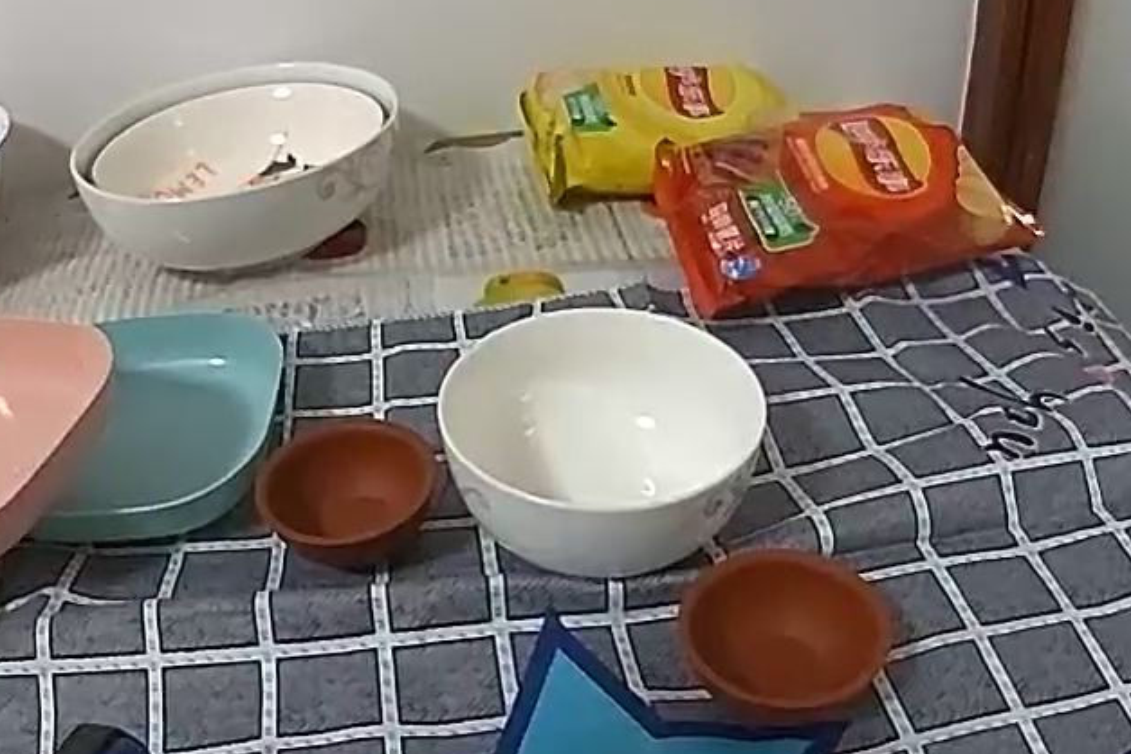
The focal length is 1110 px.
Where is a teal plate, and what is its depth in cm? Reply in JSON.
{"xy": [195, 385], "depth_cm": 50.6}
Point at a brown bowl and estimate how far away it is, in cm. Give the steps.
Position in the image: (787, 637)
Opposite edges: (705, 570), (860, 694)
Span in the image = √((860 − 705)² + (694 − 570)²) = 198 px
Physical span ≈ 6.9 cm
Depth = focal length × physical span / span in the image = 1110 × 6.9 / 198 = 38.7 cm
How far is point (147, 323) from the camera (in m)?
0.508
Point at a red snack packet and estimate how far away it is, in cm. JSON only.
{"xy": [857, 197], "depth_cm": 56.2}
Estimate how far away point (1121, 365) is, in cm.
53.9
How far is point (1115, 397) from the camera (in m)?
0.484
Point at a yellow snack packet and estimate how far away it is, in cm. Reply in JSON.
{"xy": [596, 132], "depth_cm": 62.9}
